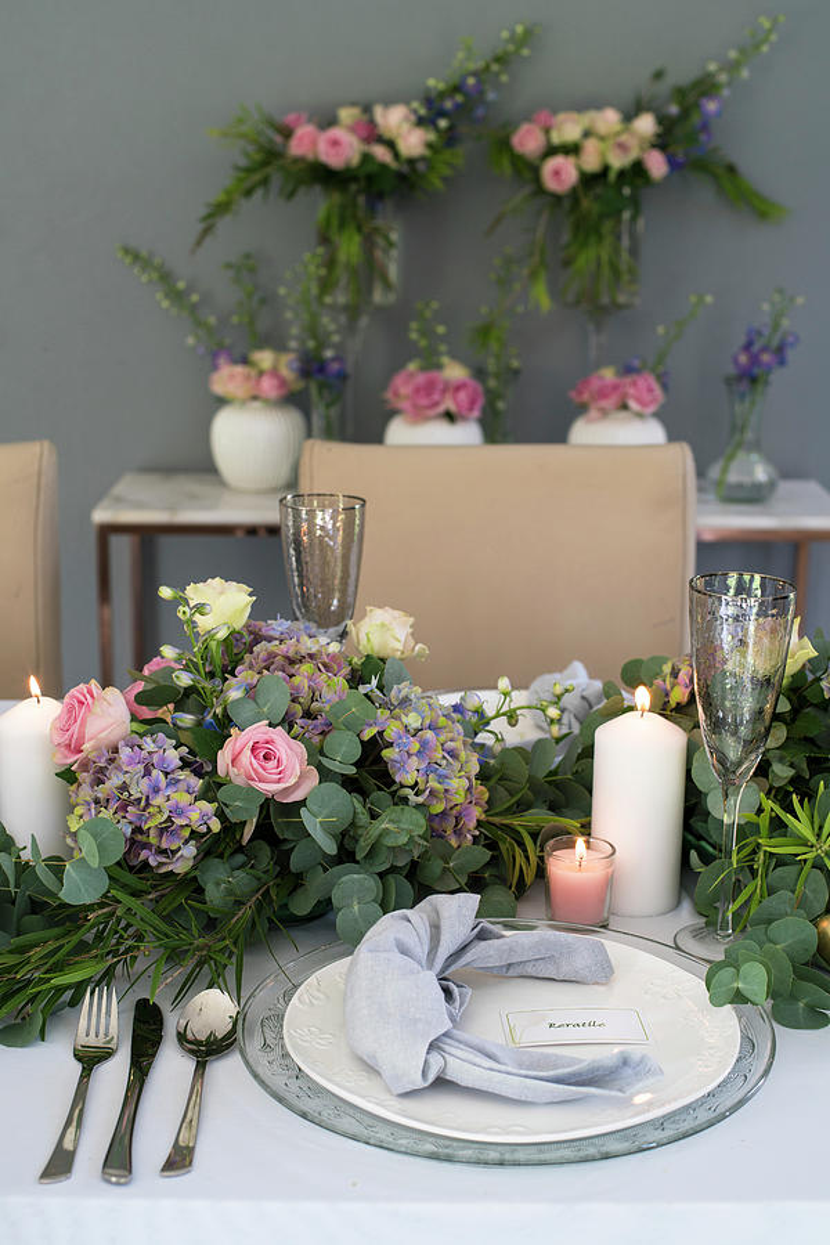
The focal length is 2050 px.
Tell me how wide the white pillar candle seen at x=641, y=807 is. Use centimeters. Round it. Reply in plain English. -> Looks like 6 centimeters.
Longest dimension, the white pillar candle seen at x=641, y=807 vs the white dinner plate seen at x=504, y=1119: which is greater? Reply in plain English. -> The white dinner plate is the larger one.
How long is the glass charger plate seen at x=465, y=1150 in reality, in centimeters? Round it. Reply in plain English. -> My estimate is 28 centimeters.
